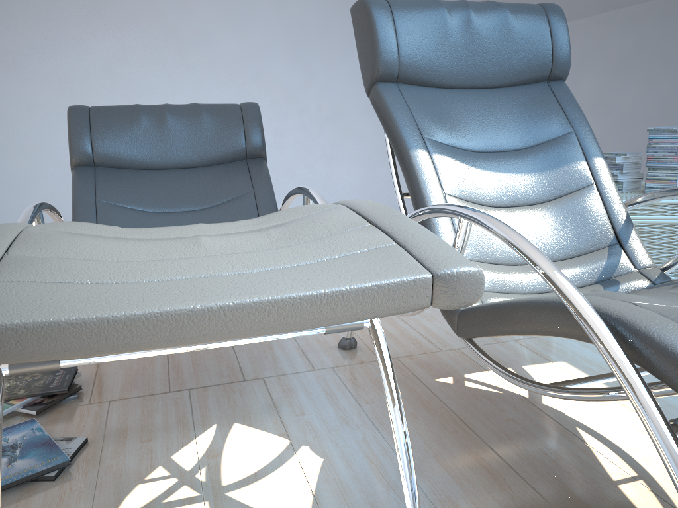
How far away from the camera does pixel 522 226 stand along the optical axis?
1.73m

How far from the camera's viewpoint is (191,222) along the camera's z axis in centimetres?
201

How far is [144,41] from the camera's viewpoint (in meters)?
3.81

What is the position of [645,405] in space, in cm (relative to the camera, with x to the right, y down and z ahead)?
(44, 22, 84)

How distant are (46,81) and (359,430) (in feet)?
10.5

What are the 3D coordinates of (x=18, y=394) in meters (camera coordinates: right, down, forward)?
(-1.00, 0.44, 1.83)

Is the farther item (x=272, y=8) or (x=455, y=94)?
(x=272, y=8)

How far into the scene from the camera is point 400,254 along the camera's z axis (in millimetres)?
755

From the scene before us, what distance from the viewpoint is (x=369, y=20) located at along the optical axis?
182 cm

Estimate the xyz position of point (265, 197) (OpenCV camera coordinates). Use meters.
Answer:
(-0.26, -0.20, 2.09)

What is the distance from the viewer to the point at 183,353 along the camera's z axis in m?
2.28

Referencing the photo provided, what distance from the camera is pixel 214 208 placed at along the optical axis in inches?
81.6

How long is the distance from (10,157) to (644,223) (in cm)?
362

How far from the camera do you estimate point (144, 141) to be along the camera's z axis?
7.28ft

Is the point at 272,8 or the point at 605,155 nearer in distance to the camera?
the point at 605,155

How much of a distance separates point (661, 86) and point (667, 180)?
47.2 inches

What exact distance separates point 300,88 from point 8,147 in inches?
76.0

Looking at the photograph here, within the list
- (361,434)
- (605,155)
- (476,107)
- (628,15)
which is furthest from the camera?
(628,15)

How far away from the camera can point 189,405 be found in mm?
1854

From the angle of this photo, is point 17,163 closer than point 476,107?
No

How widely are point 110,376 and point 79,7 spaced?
2.65 m

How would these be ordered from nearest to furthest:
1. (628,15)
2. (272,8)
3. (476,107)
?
(476,107), (628,15), (272,8)

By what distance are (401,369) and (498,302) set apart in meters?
0.85
